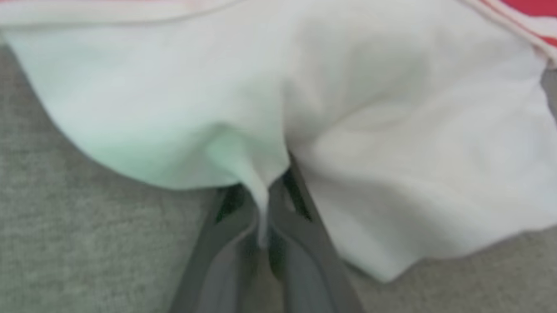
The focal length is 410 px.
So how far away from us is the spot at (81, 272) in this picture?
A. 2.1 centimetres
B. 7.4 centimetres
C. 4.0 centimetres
B. 7.4 centimetres
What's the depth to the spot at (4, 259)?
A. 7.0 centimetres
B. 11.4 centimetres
A. 7.0 centimetres
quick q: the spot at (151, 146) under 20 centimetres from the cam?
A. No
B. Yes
B. Yes
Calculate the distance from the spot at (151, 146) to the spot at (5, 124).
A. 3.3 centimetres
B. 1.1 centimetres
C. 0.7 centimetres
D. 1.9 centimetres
A. 3.3 centimetres
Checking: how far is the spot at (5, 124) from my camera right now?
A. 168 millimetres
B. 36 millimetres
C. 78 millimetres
C. 78 millimetres
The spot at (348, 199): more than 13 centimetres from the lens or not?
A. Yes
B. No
B. No
